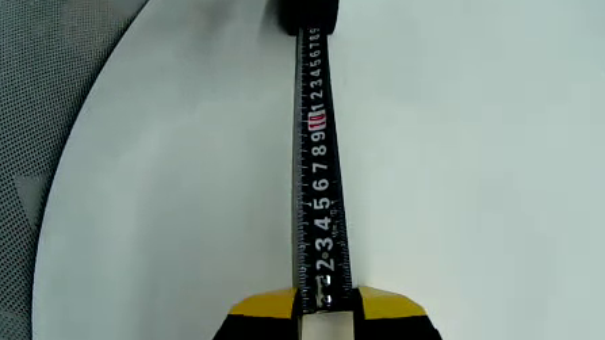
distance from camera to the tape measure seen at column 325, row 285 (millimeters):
114
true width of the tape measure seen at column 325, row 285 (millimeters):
22
